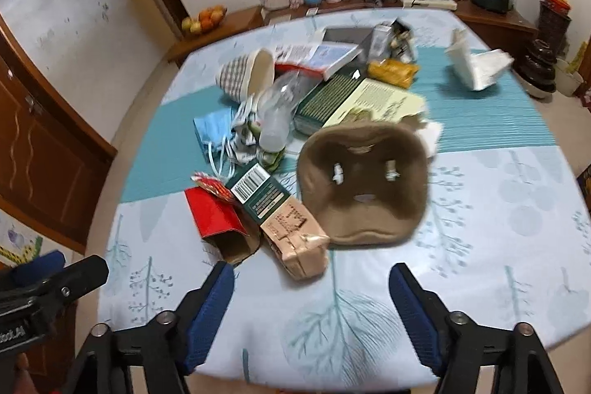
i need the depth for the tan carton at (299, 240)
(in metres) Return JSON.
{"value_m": 0.188}

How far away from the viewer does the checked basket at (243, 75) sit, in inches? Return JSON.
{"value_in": 11.9}

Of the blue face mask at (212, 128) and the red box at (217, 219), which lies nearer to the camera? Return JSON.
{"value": "red box"}

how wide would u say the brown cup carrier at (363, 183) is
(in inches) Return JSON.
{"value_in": 4.1}

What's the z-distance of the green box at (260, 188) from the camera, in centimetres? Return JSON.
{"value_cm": 21.6}

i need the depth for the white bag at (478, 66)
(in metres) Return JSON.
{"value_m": 0.242}

